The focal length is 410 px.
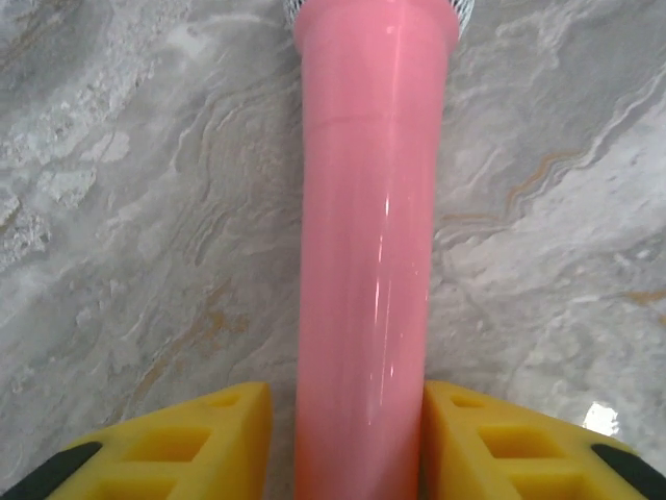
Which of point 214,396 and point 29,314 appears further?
point 29,314

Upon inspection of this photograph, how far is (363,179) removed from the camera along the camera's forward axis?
0.080 metres

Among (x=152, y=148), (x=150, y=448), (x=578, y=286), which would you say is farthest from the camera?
(x=152, y=148)

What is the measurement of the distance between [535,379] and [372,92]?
74mm

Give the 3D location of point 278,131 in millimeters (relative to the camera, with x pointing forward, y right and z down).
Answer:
(125, -18, -36)

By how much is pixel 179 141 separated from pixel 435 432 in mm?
110

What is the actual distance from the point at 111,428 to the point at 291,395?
0.043m

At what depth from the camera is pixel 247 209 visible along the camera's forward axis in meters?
0.118

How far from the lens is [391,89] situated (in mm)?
82

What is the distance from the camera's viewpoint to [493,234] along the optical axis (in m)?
0.106

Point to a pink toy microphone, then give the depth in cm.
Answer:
(369, 208), 8.0 cm

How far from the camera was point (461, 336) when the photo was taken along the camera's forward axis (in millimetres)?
99

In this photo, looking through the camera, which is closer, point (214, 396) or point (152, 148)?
point (214, 396)

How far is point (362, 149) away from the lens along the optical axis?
0.265 ft

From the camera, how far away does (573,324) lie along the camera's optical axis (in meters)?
0.097

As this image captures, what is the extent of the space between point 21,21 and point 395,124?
16.6 cm

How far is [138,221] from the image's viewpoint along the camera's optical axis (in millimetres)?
122

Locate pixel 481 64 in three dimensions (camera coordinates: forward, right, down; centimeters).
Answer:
(12.3, 4.3, -5.6)
